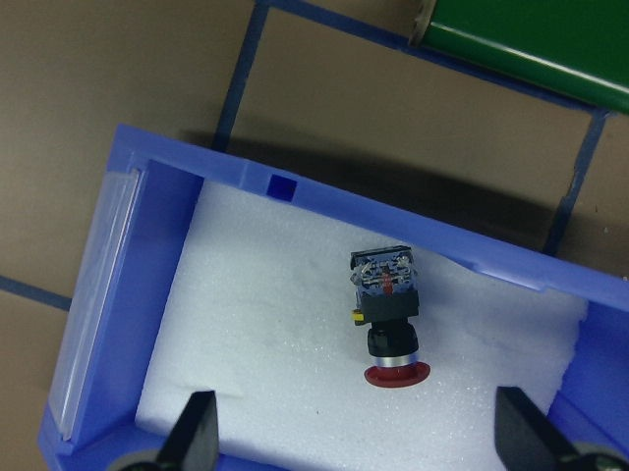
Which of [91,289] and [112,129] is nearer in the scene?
[91,289]

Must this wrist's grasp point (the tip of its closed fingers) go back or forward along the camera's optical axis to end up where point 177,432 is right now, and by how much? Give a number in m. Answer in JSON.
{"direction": "back", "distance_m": 0.040}

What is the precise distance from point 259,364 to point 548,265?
18.2 centimetres

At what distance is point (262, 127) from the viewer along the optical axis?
11.94 inches

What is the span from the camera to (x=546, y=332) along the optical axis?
0.288m

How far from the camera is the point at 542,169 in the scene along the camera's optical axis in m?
0.307

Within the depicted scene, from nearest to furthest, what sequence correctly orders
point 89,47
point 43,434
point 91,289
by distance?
1. point 91,289
2. point 43,434
3. point 89,47

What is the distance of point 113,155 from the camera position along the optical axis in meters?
0.229

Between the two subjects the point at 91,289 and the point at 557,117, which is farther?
the point at 557,117

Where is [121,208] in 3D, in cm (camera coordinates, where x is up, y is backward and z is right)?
(1.3, -22.8, -9.9)

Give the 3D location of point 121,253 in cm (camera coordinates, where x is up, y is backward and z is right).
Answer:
(-1.0, -23.3, -10.1)

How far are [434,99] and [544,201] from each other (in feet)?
0.336

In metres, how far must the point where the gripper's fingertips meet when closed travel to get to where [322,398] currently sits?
0.138

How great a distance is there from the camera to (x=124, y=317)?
255 millimetres

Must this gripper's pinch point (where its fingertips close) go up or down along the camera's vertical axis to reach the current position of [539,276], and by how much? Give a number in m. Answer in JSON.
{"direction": "up", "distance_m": 0.042}

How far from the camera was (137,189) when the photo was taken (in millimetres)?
226

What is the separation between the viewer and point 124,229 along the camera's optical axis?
0.230 meters

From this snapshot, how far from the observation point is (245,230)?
11.06 inches

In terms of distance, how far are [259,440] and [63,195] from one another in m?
0.209

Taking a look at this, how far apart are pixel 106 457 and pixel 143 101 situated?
0.727 ft

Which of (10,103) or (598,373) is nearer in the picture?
(598,373)

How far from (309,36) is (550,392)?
0.916 ft

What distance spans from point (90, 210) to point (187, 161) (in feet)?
0.481

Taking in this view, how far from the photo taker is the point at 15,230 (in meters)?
0.309

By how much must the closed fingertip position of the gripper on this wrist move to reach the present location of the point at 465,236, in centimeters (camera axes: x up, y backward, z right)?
(5.8, -2.2, 4.7)

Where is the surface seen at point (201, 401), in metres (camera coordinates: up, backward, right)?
(-0.051, -0.137, -0.035)

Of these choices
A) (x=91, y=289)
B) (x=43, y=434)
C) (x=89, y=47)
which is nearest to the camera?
(x=91, y=289)
